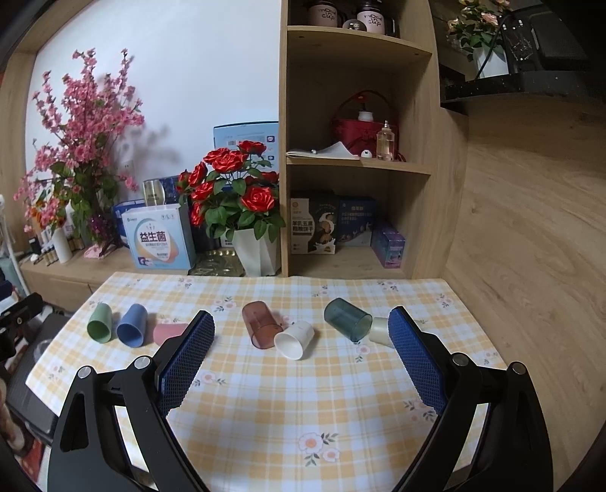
Query: To reach the white cup at 291,342, does the blue cup at 131,330 need to go left or right, judging by the image?
Result: Right
Query: Fingers open to 8 cm. Is the white cup at 291,342 narrow enough for them?
Result: Yes
